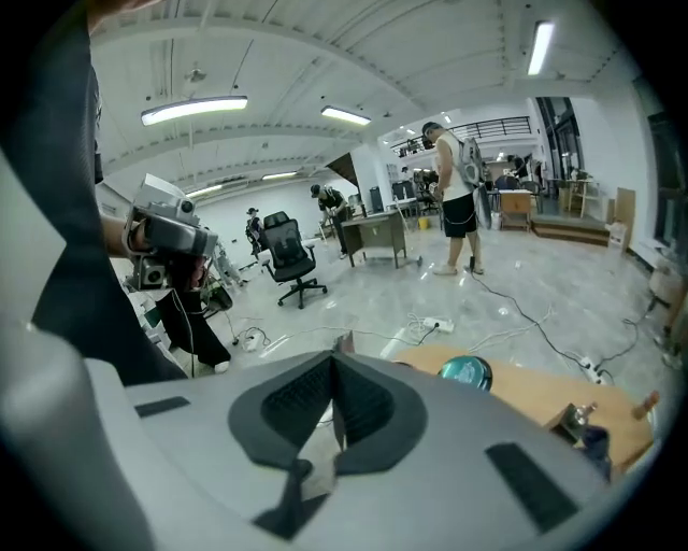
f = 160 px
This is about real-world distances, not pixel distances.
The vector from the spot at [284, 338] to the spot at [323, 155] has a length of 5.3m.
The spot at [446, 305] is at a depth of 1.3m.
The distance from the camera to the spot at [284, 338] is 1.5m.
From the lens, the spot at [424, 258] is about 2.2m away.
